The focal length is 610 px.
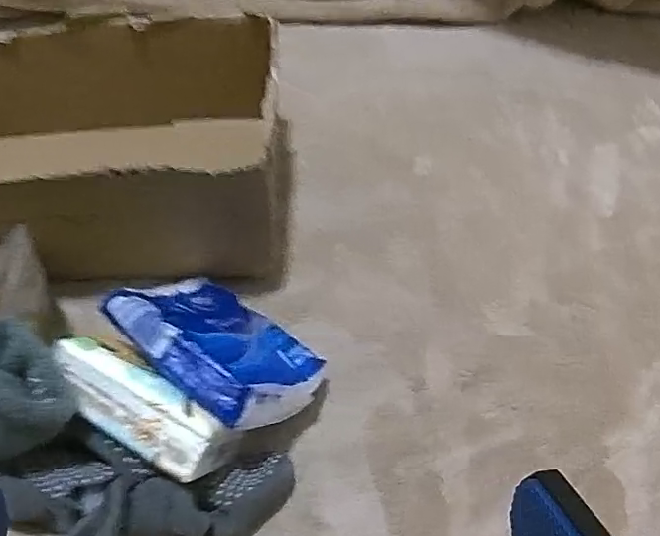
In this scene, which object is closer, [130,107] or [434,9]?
[130,107]

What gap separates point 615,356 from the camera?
0.252 meters

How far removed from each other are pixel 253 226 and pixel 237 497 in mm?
104

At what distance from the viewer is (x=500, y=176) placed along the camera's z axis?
0.320 metres

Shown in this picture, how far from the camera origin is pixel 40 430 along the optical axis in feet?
0.570

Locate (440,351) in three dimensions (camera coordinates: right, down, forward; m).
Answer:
(0.046, 0.035, 0.252)

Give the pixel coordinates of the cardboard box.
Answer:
(70, 164)

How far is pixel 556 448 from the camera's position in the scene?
0.227 m

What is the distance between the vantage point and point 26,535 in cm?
19.9

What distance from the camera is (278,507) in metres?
0.212

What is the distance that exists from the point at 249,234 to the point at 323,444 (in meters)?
0.088

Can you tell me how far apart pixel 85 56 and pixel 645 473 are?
339 millimetres

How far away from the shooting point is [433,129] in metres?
0.344

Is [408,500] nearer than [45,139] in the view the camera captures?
Yes

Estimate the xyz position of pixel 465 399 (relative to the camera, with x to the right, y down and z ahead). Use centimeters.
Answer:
(5.5, 5.2, 23.9)

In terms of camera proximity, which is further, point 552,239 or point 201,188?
point 552,239

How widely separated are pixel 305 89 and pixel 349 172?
0.264 ft

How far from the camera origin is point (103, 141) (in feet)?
1.066
